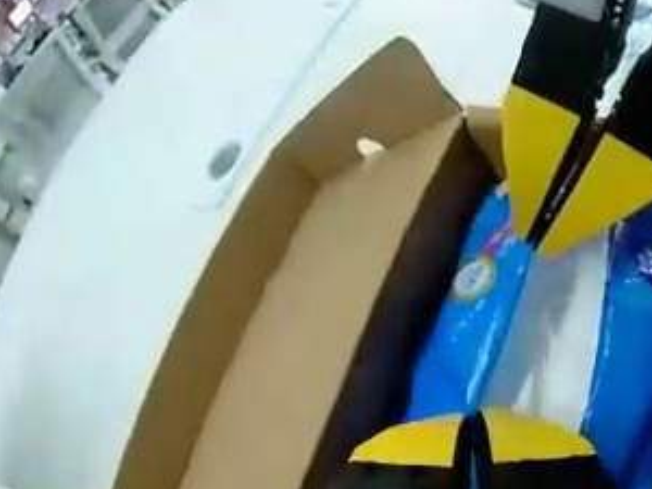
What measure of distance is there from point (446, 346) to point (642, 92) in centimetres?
9.4

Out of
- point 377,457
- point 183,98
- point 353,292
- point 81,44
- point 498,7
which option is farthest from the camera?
point 81,44

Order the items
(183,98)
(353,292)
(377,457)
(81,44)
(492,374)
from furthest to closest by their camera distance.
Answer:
(81,44) > (183,98) > (353,292) > (492,374) > (377,457)

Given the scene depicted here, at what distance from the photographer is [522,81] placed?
0.098 metres

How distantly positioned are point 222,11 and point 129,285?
1.553 ft

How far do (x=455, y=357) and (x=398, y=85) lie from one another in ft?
0.359

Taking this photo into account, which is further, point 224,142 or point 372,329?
point 224,142

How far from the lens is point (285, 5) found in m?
0.536

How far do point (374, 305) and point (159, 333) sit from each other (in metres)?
0.265

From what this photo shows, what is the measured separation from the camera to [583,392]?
0.355ft

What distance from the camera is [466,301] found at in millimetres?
141

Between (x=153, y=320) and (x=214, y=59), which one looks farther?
(x=214, y=59)

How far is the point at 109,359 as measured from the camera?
0.382 meters

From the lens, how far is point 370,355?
5.67 inches

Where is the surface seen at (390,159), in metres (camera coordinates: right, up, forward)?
(0.028, 0.038, 0.205)

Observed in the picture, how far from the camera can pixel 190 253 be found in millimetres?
376

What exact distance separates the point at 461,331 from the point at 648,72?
0.093 metres

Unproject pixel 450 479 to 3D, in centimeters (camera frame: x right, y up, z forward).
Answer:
(2.0, -4.4, 7.5)

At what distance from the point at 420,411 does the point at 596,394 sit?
0.054 m

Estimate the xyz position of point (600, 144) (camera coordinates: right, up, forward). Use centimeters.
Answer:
(6.3, 2.3, 9.2)

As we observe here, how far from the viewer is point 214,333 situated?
10.66 inches

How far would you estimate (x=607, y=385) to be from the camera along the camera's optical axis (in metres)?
0.105

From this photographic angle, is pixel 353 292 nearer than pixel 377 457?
No
